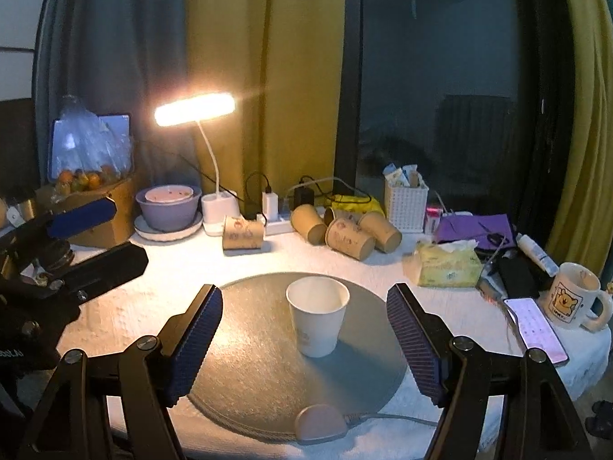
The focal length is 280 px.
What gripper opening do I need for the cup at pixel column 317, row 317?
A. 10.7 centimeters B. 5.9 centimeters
B

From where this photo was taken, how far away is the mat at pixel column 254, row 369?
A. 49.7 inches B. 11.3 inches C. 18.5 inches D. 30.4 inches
B

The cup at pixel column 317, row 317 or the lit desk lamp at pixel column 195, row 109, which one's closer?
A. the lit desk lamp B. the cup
B

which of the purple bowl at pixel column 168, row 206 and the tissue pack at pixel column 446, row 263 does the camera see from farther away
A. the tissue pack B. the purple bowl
B

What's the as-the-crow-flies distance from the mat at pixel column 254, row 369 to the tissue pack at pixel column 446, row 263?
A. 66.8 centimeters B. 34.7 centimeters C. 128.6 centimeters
B

